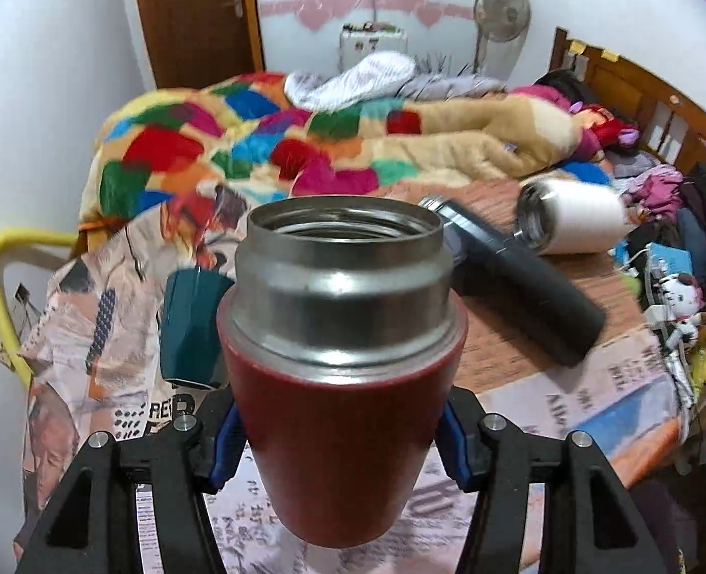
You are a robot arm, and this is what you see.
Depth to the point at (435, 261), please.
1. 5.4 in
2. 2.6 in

2

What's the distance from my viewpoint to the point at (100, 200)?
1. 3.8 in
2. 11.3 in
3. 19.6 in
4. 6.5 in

3

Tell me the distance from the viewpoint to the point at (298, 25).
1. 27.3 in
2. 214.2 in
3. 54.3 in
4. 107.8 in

3

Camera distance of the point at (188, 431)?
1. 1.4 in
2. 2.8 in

2

